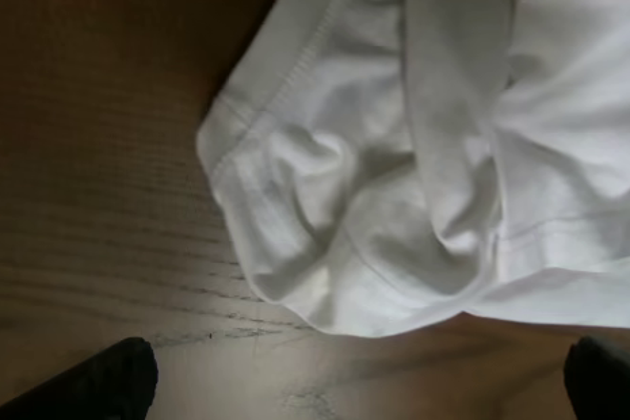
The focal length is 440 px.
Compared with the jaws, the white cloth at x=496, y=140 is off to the right.
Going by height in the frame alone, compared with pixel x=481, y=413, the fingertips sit higher.
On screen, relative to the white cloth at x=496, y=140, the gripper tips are lower.
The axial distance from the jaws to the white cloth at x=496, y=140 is 11.0 cm.
